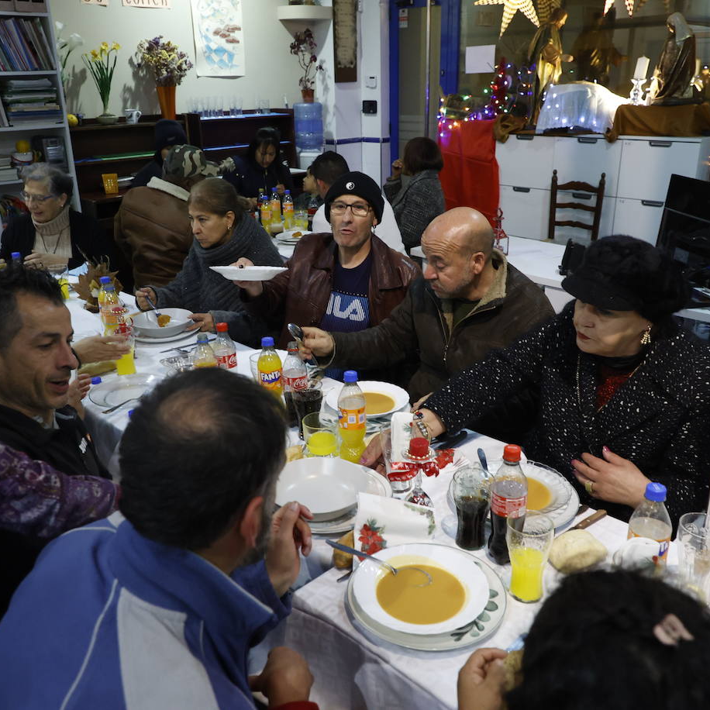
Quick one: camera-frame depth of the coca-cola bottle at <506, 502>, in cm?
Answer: around 137.1 centimeters
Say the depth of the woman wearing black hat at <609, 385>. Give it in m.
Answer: around 1.808 meters
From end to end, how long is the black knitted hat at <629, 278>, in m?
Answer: around 0.243 meters
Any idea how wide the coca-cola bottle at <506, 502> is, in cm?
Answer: around 6.5 centimeters
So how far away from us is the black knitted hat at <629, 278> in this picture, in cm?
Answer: around 165.2 centimeters
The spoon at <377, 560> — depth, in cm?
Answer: around 136.5 centimeters
